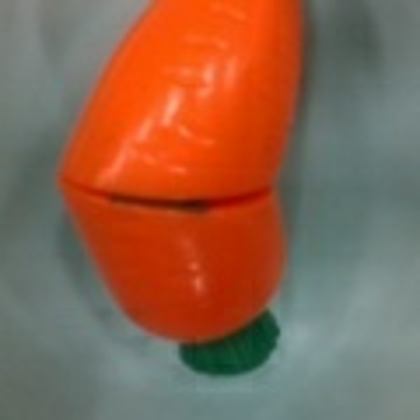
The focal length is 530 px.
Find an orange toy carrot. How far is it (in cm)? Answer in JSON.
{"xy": [169, 166], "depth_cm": 7.4}
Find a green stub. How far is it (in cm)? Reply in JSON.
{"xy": [246, 351], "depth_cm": 10.1}
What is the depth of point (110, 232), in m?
0.08
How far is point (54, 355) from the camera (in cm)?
11.1
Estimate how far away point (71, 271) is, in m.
0.12
